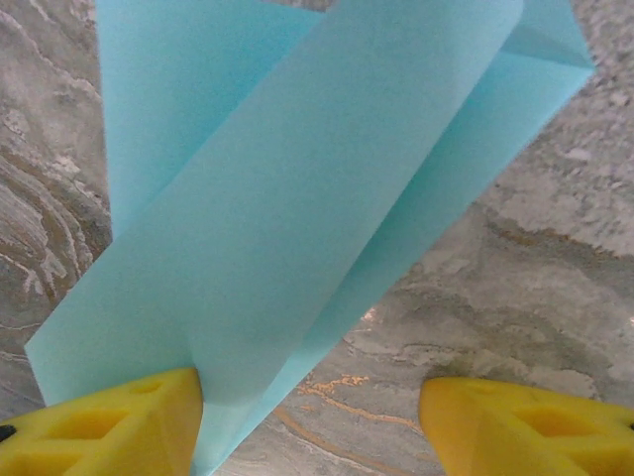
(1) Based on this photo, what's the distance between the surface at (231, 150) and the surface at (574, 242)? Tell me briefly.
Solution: My estimate is 6 cm.
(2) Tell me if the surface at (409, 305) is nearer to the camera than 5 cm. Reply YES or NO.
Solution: NO
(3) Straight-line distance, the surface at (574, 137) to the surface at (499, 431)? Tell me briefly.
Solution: Somewhere around 5 cm.
